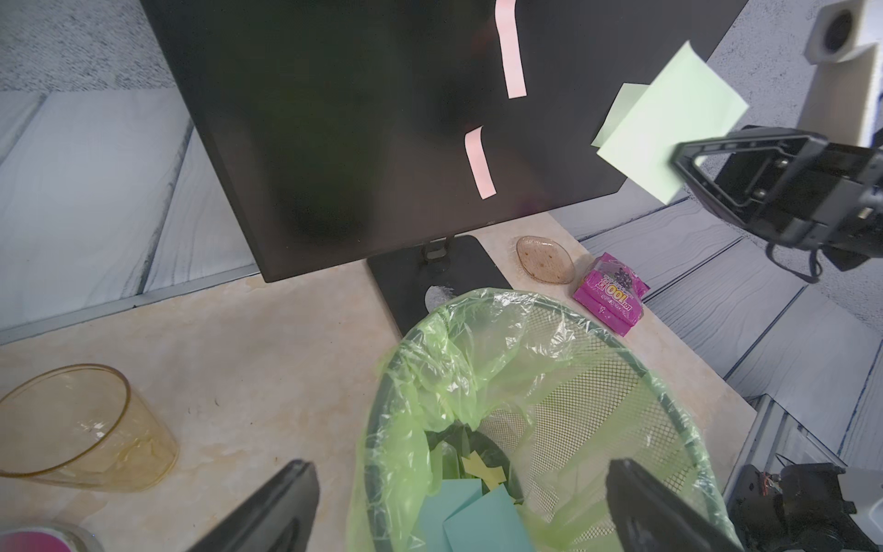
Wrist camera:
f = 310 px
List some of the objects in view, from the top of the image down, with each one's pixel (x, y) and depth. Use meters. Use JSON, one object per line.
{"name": "pink paper strip", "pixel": [508, 48], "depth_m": 0.262}
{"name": "black monitor", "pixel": [333, 133], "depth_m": 0.244}
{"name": "pink paper strip", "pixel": [480, 169], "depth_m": 0.353}
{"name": "purple pack", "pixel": [610, 290], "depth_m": 0.617}
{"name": "mesh trash bin", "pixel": [550, 387], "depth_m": 0.300}
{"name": "yellow paper scrap", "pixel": [474, 465], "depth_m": 0.392}
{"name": "blue sticky note", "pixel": [453, 495], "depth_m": 0.332}

